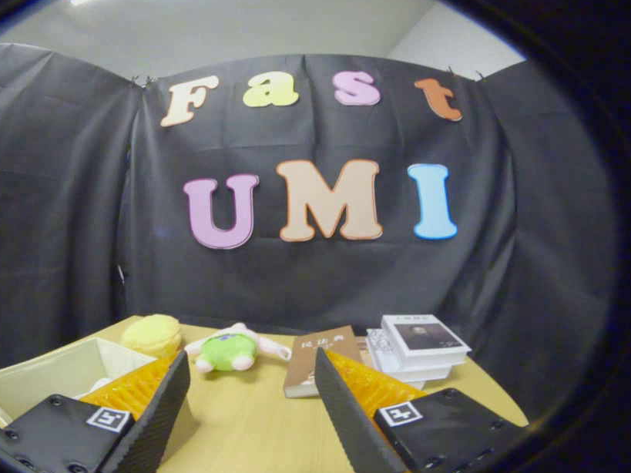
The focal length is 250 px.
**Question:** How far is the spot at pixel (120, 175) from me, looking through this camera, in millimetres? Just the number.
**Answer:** 889

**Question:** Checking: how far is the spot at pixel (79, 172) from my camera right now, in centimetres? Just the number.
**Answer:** 64.1

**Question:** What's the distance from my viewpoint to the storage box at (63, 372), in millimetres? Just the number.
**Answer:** 186

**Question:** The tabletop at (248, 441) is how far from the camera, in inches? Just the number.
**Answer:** 10.4

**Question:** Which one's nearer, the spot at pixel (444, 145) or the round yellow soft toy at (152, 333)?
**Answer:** round yellow soft toy at (152, 333)

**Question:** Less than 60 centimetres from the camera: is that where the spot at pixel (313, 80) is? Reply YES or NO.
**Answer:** NO

